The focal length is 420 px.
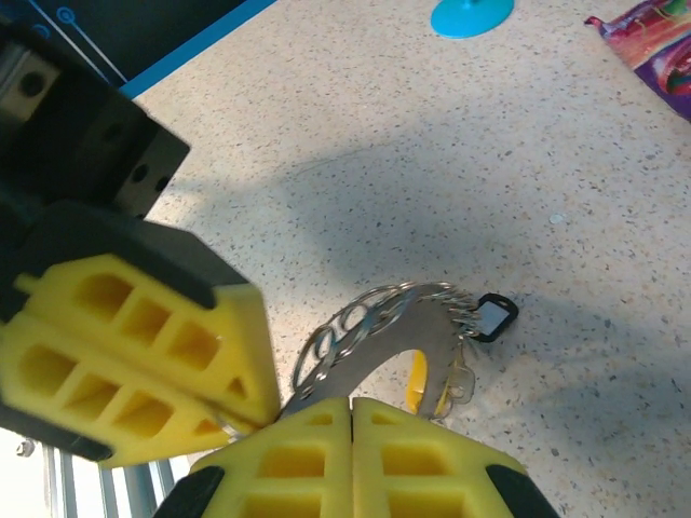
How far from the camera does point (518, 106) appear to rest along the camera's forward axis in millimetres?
318

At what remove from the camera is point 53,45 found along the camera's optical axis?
0.315 feet

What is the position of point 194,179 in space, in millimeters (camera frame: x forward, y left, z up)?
(406, 147, 81)

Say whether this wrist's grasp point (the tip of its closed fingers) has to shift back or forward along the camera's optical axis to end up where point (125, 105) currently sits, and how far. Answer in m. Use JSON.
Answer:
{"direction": "forward", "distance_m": 0.023}

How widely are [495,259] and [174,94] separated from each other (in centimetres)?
42.5

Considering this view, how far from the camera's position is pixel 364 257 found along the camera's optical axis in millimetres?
299

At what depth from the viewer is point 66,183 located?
4.40 inches

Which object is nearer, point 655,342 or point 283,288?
point 655,342

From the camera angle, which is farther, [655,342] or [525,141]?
[525,141]

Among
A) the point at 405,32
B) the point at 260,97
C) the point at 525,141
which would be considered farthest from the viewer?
the point at 260,97

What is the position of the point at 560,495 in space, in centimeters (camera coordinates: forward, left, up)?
(19.8, -10.1, -11.0)

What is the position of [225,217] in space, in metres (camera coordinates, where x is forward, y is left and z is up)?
(0.365, 0.105, 0.040)

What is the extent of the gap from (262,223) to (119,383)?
10.22 inches

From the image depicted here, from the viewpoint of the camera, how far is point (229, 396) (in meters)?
0.10

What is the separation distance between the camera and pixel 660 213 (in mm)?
245

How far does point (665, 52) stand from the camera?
0.870 feet

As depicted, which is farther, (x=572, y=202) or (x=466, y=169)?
(x=466, y=169)

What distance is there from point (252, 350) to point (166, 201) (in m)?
0.34

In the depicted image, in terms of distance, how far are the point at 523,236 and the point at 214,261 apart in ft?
0.69

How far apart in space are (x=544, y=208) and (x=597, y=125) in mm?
76

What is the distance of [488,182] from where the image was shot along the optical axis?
294mm

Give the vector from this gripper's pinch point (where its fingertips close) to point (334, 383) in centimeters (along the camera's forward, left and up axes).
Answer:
(2.9, 0.5, 0.0)

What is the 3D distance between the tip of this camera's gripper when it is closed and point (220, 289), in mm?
42

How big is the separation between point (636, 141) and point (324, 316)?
23.4 cm

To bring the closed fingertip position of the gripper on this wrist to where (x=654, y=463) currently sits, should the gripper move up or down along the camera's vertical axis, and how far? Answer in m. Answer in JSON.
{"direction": "down", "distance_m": 0.057}

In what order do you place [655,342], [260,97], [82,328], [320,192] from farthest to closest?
1. [260,97]
2. [320,192]
3. [655,342]
4. [82,328]

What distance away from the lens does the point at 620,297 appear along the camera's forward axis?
0.23 meters
